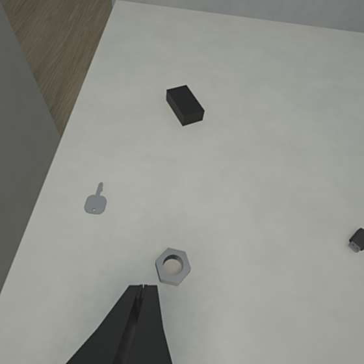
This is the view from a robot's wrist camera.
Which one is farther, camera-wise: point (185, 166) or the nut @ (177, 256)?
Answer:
Point (185, 166)
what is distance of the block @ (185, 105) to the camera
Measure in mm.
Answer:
457mm
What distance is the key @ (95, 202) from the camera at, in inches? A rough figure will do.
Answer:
15in
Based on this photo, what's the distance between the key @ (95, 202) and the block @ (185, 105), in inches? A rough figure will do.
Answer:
9in
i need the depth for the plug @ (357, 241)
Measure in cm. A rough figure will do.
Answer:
37cm
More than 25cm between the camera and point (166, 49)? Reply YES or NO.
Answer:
YES
